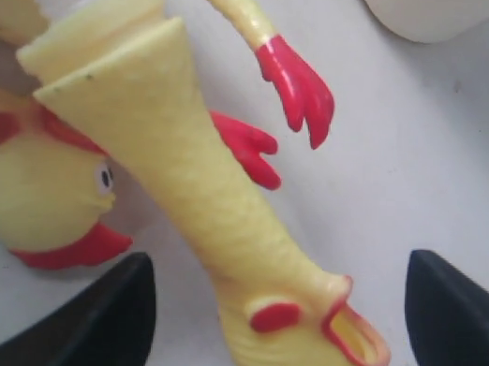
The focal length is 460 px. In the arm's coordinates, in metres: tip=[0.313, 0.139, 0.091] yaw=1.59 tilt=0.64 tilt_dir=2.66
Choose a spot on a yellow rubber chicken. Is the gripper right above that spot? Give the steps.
Yellow rubber chicken: at (112, 65)
Spot straight below the gripper: (260, 279)
Gap right in the image ≈ -0.045 m
Gap up in the image ≈ 0.048 m
Image right, in the arm's axes = (cos(yaw), sin(yaw)) = (cos(1.59), sin(1.59)) = (-0.019, 1.000)
Image up, in the arm's axes = (-sin(yaw), cos(yaw)) = (-1.000, -0.019)
Move = gap right × image right + gap up × image up = -0.045 × (-0.019, 1.000) + 0.048 × (-1.000, -0.019) = (-0.047, -0.046) m
Goal = tip + move = (0.313, 0.139) + (-0.047, -0.046) = (0.266, 0.093) m
Distance to move = √((-0.047)² + (-0.046)²) = 0.066 m
Lined up (within 0.02 m)? 0.066 ≥ 0.02, so no
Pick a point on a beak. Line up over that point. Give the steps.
Beak: at (348, 330)
Spot straight below the gripper: (260, 279)
Gap right in the image ≈ 0.032 m
Gap up in the image ≈ -0.017 m
Image right, in the arm's axes = (cos(yaw), sin(yaw)) = (cos(1.59), sin(1.59)) = (-0.019, 1.000)
Image up, in the arm's axes = (-sin(yaw), cos(yaw)) = (-1.000, -0.019)
Move = gap right × image right + gap up × image up = 0.032 × (-0.019, 1.000) + (-0.017) × (-1.000, -0.019) = (0.016, 0.032) m
Goal = tip + move = (0.313, 0.139) + (0.016, 0.032) = (0.329, 0.171) m
Distance to move = √(0.016² + 0.032²) = 0.036 m
Lined up before the move (within 0.02 m)? 0.036 ≥ 0.02, so no
